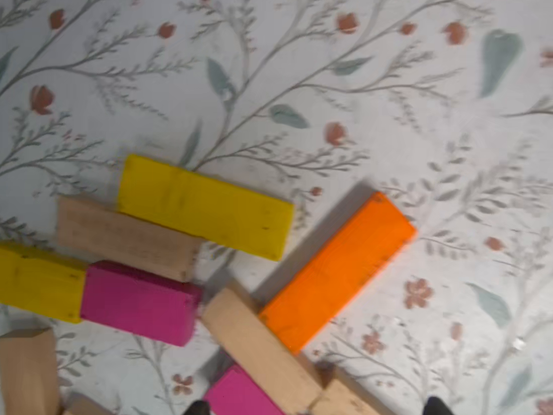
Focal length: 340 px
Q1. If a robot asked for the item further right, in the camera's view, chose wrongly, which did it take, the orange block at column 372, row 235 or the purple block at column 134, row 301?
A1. the purple block

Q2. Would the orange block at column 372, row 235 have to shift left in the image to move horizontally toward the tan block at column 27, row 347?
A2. yes

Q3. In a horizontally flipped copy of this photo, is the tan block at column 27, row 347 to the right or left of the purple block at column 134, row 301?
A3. right

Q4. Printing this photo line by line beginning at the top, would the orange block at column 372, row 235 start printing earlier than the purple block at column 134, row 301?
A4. yes

